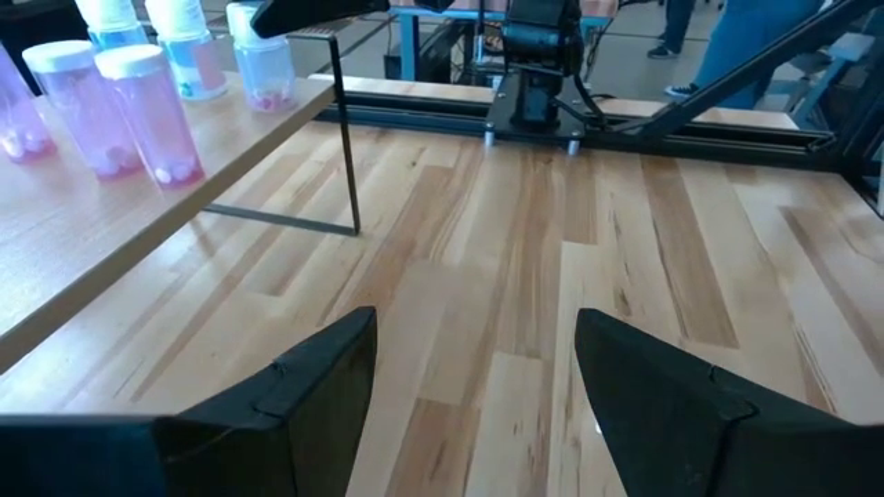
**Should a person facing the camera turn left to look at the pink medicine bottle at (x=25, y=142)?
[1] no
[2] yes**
[1]

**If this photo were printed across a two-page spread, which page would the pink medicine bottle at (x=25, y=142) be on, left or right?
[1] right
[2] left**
[2]

